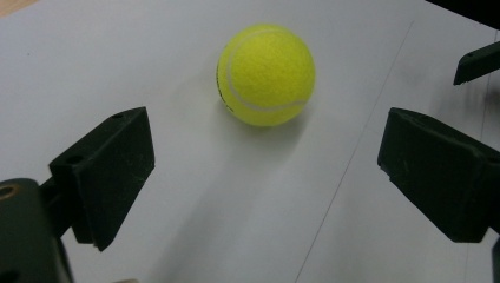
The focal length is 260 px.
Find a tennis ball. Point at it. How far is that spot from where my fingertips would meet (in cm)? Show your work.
Where the fingertips would meet: at (261, 130), depth ≈ 10.8 cm
Tennis ball: at (265, 61), depth ≈ 14.4 cm
Ahead = object depth - fingertip depth = 14.4 - 10.8 = 3.6 cm
Right of the fingertips ≈ 0.4 cm
Down from the fingertips ≈ -4.0 cm
Straight-line distance = sqrt(ahead^2 + right^2 + down^2) = sqrt(3.6^2 + 0.4^2 + (-4.0)^2) = 5.4 cm
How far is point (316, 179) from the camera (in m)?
0.180
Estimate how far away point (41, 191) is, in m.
0.060
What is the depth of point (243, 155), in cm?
18.1
